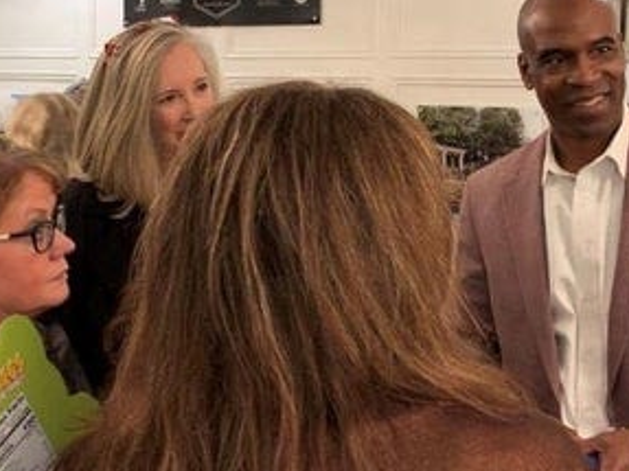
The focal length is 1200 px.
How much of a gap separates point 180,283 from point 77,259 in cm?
109

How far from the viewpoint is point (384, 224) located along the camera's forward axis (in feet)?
3.22

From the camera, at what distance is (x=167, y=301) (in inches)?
40.2

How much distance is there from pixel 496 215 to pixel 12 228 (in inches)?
33.8

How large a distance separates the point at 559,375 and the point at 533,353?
58mm

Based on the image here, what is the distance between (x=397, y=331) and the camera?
3.22 feet

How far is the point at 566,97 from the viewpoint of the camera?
2022mm

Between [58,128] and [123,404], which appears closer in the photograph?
[123,404]

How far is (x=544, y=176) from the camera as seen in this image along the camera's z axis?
2080 mm

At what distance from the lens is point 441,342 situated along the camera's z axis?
1.00m

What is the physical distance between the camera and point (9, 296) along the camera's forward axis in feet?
5.50

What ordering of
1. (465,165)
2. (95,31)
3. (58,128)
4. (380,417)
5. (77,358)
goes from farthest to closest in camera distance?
(95,31)
(465,165)
(58,128)
(77,358)
(380,417)

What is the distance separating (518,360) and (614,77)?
0.51m

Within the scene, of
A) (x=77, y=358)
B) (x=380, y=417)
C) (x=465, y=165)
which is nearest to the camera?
(x=380, y=417)

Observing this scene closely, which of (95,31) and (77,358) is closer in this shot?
(77,358)

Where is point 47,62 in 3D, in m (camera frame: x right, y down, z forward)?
(-1.56, -1.01, 7.13)

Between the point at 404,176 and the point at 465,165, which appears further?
the point at 465,165

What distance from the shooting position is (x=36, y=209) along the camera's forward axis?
1.70 meters

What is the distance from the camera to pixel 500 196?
213 centimetres

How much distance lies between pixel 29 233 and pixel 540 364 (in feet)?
2.88

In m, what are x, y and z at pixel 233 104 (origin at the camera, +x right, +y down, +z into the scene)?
(-0.07, -0.11, 1.03)

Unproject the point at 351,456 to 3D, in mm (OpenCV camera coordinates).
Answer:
(29, 174, 939)

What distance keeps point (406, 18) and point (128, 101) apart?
152 inches
